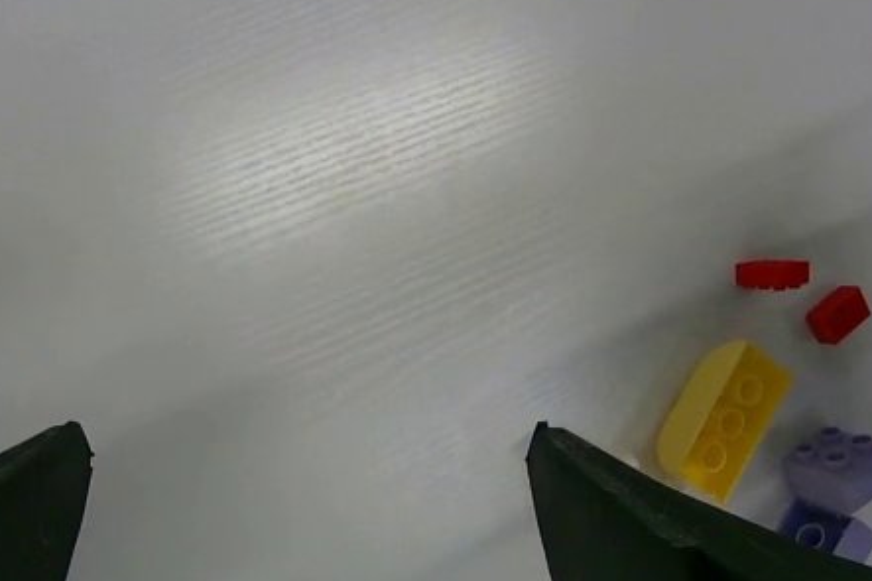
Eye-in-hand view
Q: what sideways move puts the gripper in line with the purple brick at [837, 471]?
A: right 22.5 cm
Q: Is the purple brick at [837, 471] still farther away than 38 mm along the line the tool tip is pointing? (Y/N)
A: Y
